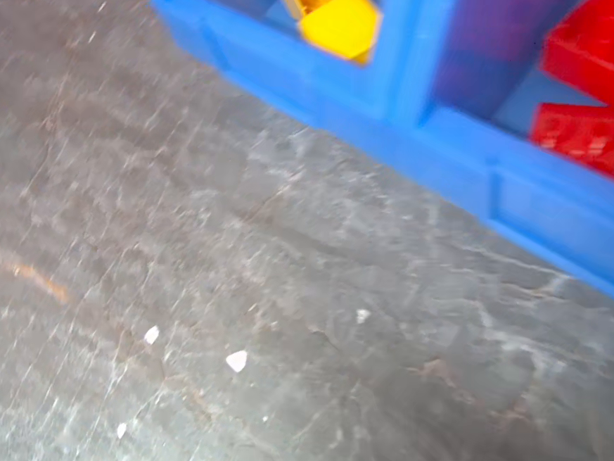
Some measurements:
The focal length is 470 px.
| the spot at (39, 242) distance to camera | 10.7 in |
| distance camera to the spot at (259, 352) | 8.4 in |
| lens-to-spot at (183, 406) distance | 8.2 in |
